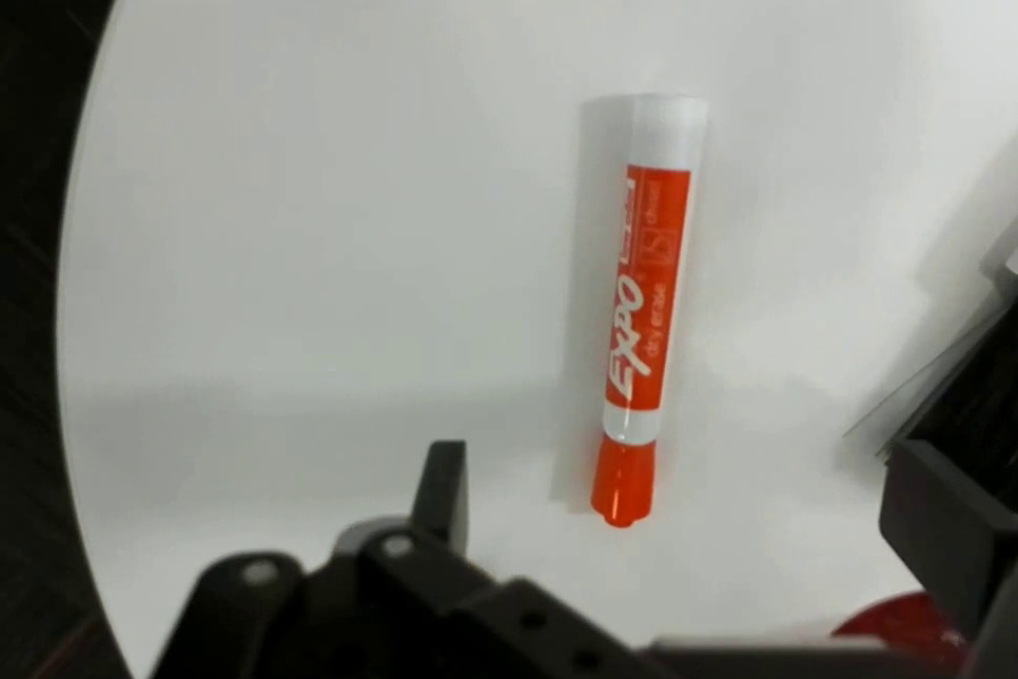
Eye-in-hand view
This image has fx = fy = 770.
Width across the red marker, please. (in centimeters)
1.6 cm
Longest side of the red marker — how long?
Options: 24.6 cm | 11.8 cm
11.8 cm
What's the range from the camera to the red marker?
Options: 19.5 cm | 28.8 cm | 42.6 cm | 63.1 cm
19.5 cm
